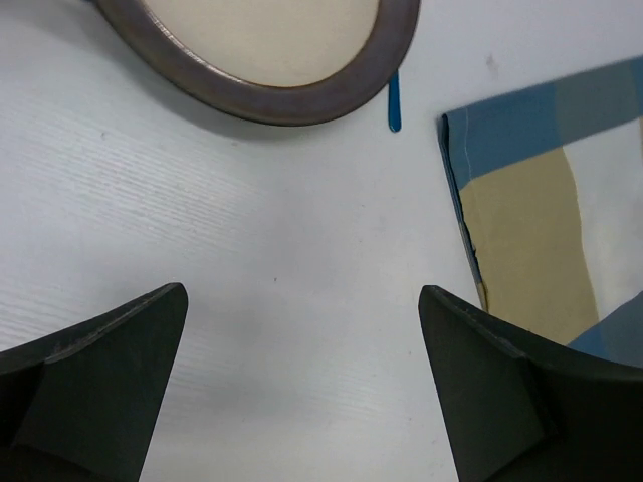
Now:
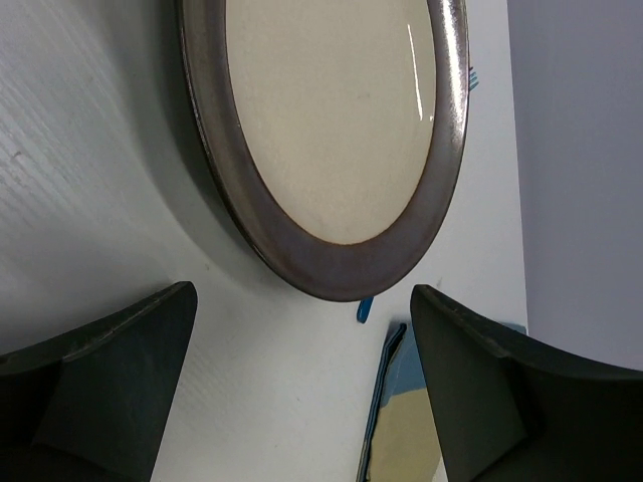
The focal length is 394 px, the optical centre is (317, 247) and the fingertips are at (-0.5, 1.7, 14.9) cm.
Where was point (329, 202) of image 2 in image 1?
[298, 56]
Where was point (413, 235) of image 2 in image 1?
[391, 36]
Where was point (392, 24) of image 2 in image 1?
out of view
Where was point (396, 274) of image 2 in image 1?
[382, 77]
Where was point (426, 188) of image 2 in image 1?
out of view
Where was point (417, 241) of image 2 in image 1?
[397, 39]
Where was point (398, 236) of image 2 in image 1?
[377, 45]
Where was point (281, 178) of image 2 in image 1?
[247, 63]
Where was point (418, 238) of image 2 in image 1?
[397, 36]
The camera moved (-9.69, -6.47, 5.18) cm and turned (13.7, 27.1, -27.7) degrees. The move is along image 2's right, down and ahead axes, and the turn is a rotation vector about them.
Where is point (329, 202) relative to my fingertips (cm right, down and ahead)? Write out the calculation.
In image 1: (298, 56)
Lens distortion: small
With the camera's turn undone = (298, 56) rotated by (-13.7, -27.1, 27.7) degrees = (185, 117)
Shift in x = 185 - 329 = -144 px
Pixels from centre = 185 - 317 = -132 px
Depth = (focal length * move right - pixels from centre * move ahead) / shift = (394 * (-9.69) - (-132) * 5.18) / (-144) = (-3817.86 - (-683.76)) / (-144) = -3134.1 / (-144) = 21.8 cm
Right of the camera = (x - centre x) * depth / focal length = (329 - 317) * 21.8 / 394 = 0.7 cm
Down from the camera = (y - centre y) * depth / focal length = (202 - 247) * 21.8 / 394 = -2.5 cm
Offset = (right, down, depth) - fingertips = (0.7, -2.5, 21.8) - (-0.5, 1.7, 14.9) = (1.2, -4.2, 6.9) cm
Would closing now pinch that exact spot? no
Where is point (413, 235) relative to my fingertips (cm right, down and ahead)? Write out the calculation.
In image 1: (391, 36)
Lens distortion: small
With the camera's turn undone = (391, 36) rotated by (-13.7, -27.1, 27.7) degrees = (270, 156)
Shift in x = 270 - 413 = -143 px
Pixels from centre = 270 - 317 = -47 px
Depth = (focal length * move right - pixels from centre * move ahead) / shift = (394 * (-9.69) - (-47) * 5.18) / (-143) = (-3817.86 - (-243.46)) / (-143) = -3574.4 / (-143) = 25.0 cm
Right of the camera = (x - centre x) * depth / focal length = (413 - 317) * 25.0 / 394 = 6.1 cm
Down from the camera = (y - centre y) * depth / focal length = (235 - 247) * 25.0 / 394 = -0.8 cm
Offset = (right, down, depth) - fingertips = (6.1, -0.8, 25.0) - (-0.5, 1.7, 14.9) = (6.6, -2.5, 10.1) cm
Would closing now pinch that exact spot? no
